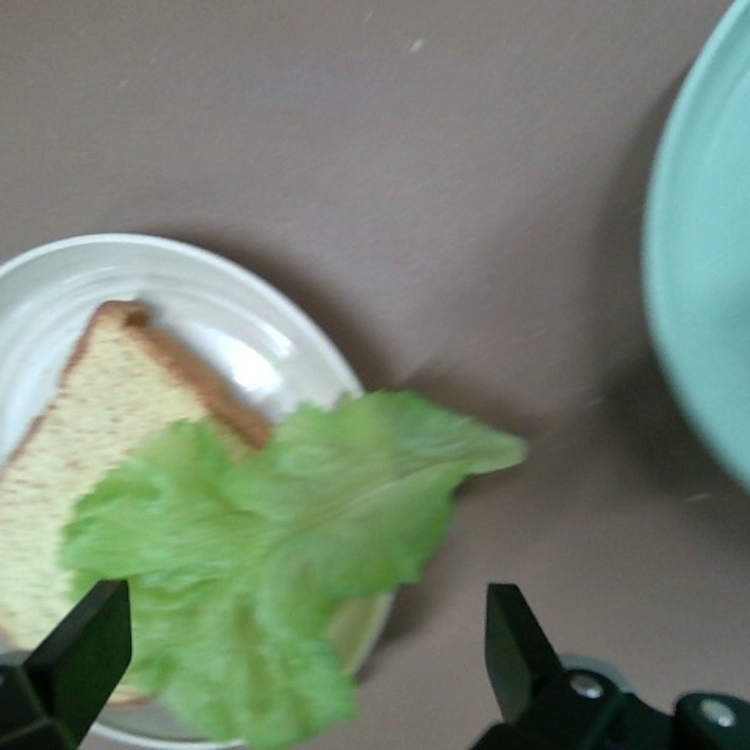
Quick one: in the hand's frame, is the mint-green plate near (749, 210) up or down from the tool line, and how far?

Up by 10.7 centimeters

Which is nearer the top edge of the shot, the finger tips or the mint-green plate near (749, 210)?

The mint-green plate near (749, 210)

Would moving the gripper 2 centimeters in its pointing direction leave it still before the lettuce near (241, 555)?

Yes

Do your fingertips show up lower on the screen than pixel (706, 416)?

Yes

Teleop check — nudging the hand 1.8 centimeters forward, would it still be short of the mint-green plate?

Yes

